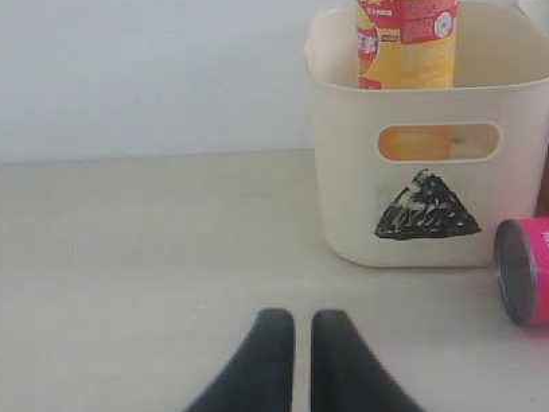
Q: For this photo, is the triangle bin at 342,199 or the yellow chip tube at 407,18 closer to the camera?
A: the yellow chip tube
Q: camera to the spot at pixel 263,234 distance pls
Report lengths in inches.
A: 21.6 inches
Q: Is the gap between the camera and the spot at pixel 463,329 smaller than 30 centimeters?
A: no
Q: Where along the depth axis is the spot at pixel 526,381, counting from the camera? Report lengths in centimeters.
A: 37.9 centimeters
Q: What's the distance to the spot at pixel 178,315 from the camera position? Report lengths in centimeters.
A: 46.0 centimeters
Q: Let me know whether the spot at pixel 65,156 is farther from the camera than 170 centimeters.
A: no
